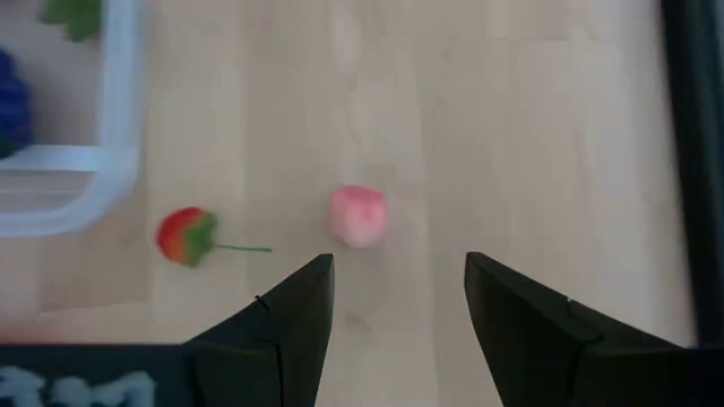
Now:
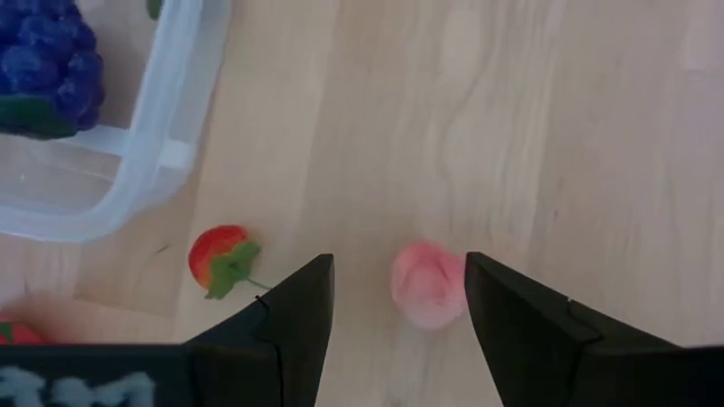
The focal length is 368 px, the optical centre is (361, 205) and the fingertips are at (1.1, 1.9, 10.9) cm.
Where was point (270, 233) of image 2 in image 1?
[222, 208]
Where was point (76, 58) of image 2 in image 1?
[10, 83]
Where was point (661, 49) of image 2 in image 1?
[478, 26]
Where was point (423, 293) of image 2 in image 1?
[355, 222]
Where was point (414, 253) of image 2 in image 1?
[343, 196]
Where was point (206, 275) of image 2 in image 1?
[176, 249]
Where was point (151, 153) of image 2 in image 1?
[120, 159]
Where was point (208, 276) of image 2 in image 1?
[178, 250]
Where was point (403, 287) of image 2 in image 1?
[339, 222]
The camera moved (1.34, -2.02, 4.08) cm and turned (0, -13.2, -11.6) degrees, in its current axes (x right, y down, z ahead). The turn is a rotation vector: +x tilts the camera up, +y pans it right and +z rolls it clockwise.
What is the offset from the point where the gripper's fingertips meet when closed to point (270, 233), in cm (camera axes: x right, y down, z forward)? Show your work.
Match in image 1: (222, 208)
Lens distortion: small
Corrected for the turn = (222, 208) rotated by (0, 13.2, 11.6) degrees = (314, 190)
Parallax in x = 314 - 270 = 44 px
Pixels from centre = 314 - 361 = -47 px
Depth = (focal length * move right - pixels from centre * move ahead) / parallax = (368 * 1.34 - (-47) * 4.08) / 44 = (493.12 - (-191.76)) / 44 = 684.88 / 44 = 15.6 cm
Right of the camera = (x - centre x) * depth / focal length = (270 - 361) * 15.6 / 368 = -3.9 cm
Down from the camera = (y - centre y) * depth / focal length = (233 - 205) * 15.6 / 368 = 1.2 cm
Offset = (right, down, depth) - fingertips = (-3.9, 1.2, 15.6) - (1.1, 1.9, 10.9) = (-5.0, -0.7, 4.7) cm
Between the fingers? no
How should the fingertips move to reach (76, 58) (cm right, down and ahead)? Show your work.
Match in image 1: (10, 83)
Lens distortion: small
Corrected for the turn = (10, 83) rotated by (0, 13.2, 11.6) degrees = (169, 52)
Parallax in x = 169 - 76 = 93 px
Pixels from centre = 169 - 361 = -192 px
Depth = (focal length * move right - pixels from centre * move ahead) / parallax = (368 * 1.34 - (-192) * 4.08) / 93 = (493.12 - (-783.36)) / 93 = 1276.48 / 93 = 13.7 cm
Right of the camera ≈ -10.8 cm
Down from the camera ≈ -5.6 cm
Offset = (right, down, depth) - fingertips = (-10.8, -5.6, 13.7) - (1.1, 1.9, 10.9) = (-11.9, -7.5, 2.8) cm
Between the fingers? no
